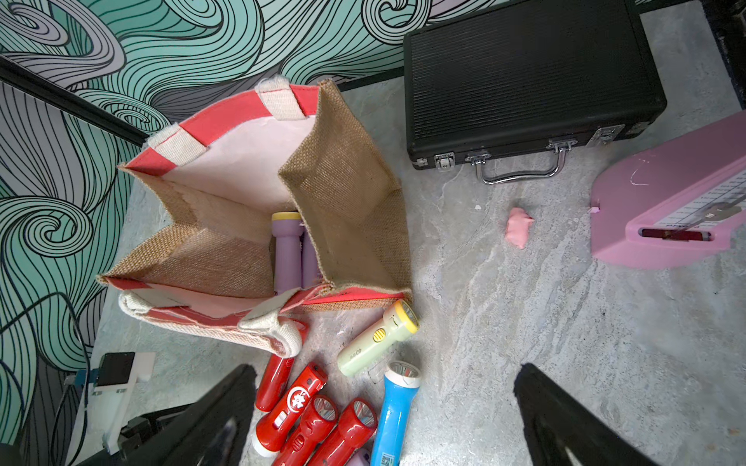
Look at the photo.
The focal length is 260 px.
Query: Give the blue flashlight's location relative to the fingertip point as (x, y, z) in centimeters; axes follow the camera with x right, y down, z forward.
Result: (2.9, 11.6, 23.0)
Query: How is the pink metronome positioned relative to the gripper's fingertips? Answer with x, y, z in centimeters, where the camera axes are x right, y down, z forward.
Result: (25.2, -7.7, 13.1)
